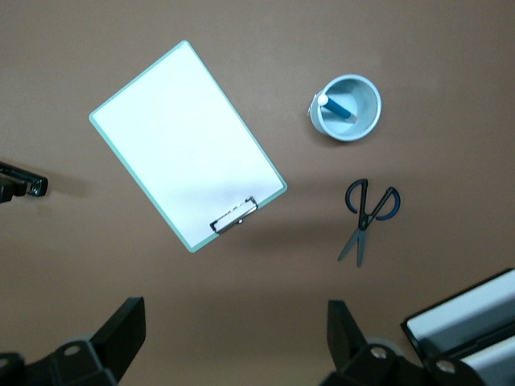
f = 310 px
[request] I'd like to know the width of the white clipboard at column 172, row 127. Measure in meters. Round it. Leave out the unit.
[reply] 0.22
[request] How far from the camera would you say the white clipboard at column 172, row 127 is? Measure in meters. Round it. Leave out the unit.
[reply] 0.55
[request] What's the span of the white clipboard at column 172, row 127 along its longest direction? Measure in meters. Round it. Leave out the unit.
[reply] 0.31
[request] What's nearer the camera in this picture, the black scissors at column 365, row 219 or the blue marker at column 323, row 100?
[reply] blue marker
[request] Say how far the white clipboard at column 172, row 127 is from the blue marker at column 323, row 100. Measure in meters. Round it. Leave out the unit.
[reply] 0.27
